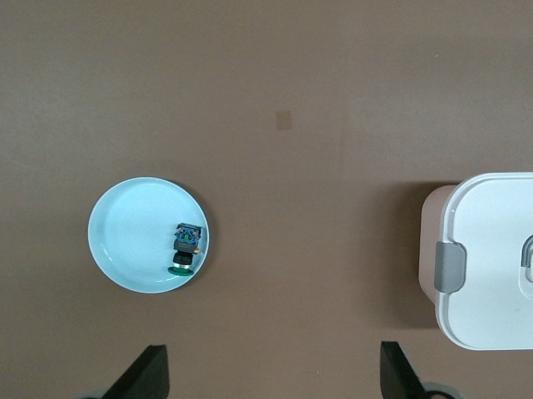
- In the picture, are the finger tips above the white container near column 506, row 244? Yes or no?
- no
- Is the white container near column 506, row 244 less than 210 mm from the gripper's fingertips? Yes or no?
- no
